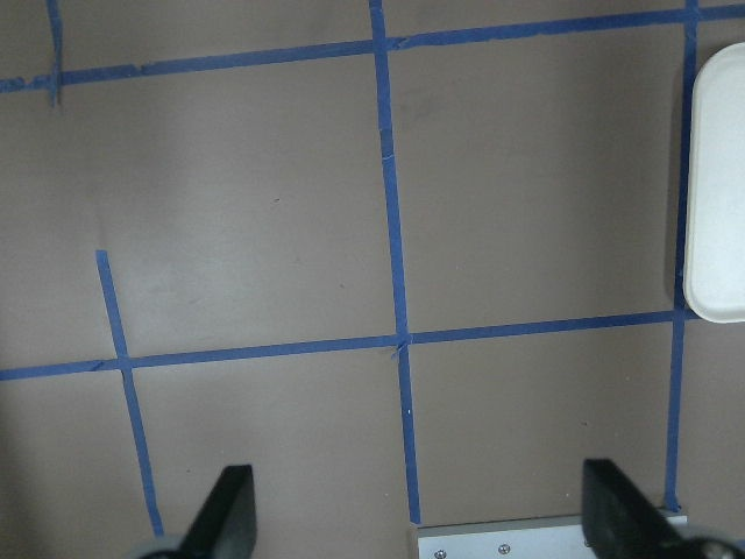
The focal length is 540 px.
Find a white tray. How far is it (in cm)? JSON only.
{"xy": [715, 243], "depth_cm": 44.9}
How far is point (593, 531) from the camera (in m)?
0.139
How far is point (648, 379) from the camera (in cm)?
48.0
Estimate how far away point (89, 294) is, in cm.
46.2
